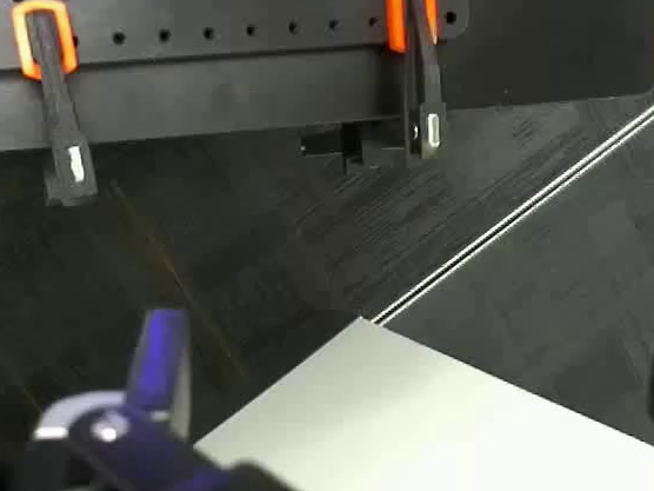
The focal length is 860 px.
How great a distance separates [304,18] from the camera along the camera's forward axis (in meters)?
0.503

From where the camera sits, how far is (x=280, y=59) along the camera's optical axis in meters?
0.509

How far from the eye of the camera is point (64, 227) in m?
1.390

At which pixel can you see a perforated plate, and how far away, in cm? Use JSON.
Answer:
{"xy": [202, 13], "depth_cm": 48.0}

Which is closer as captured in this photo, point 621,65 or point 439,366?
point 621,65

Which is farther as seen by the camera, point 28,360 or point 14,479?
point 28,360

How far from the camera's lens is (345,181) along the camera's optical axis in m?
1.564

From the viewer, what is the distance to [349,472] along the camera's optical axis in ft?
3.543

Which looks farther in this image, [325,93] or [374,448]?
[374,448]

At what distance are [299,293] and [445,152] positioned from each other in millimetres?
383

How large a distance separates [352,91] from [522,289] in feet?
4.129

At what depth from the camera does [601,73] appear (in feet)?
1.951

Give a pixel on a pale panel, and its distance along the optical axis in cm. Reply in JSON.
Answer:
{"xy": [438, 443], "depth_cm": 103.7}

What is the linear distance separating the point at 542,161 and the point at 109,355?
89.8 cm

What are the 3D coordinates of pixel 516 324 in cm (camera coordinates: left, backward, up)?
(-36.7, -172.2, -15.4)

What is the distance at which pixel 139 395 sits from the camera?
12.4 centimetres

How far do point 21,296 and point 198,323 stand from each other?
0.300 meters

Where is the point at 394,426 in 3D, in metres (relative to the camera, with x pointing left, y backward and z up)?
(-0.085, -1.121, -0.233)

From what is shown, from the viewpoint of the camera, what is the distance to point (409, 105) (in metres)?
0.508
